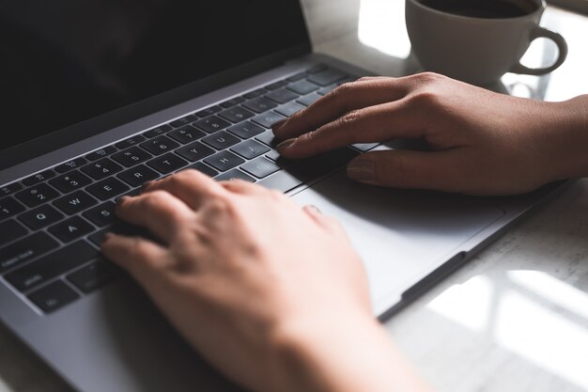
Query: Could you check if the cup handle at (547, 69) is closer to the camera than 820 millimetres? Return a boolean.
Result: true
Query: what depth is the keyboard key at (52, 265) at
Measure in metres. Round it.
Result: approximately 0.43 metres
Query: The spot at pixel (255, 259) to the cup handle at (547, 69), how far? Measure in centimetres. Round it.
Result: approximately 27 centimetres
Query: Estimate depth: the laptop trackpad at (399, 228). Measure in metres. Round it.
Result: approximately 0.47 metres
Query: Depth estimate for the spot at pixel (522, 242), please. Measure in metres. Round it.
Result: approximately 0.48 metres
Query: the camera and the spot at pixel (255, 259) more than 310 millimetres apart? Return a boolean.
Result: true
